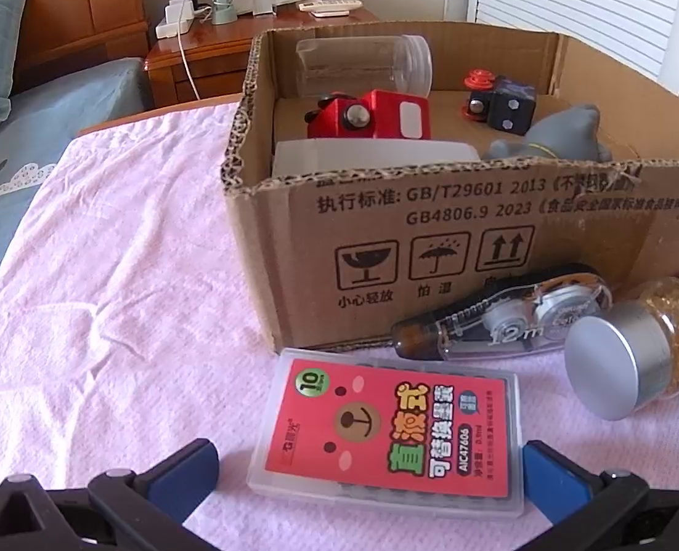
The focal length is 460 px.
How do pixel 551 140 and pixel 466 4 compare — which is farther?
pixel 466 4

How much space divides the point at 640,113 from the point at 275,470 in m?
0.305

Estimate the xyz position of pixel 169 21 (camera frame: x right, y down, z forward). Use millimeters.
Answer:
(-369, -558, 839)

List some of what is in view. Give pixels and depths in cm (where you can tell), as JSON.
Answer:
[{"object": "wooden bedside table", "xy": [226, 46], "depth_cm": 75.7}, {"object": "white power strip", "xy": [175, 28]}, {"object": "cardboard box", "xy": [498, 218], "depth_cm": 14.0}]

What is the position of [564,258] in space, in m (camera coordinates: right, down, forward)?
(0.083, -0.008, 0.157)

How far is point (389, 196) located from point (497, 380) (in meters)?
0.075

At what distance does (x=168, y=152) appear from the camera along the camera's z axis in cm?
30.8

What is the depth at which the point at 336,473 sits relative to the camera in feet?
0.434

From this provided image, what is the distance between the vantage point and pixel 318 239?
136mm

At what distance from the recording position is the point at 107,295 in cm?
20.5

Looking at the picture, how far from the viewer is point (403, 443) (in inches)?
5.41

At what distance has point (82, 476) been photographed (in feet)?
0.457

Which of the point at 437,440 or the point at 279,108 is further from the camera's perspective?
the point at 279,108

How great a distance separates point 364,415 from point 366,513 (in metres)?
0.032

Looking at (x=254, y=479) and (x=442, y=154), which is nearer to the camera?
(x=254, y=479)

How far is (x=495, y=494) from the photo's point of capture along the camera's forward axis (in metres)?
0.124

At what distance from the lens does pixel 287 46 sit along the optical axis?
0.311 metres

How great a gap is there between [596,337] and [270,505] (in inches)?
4.79
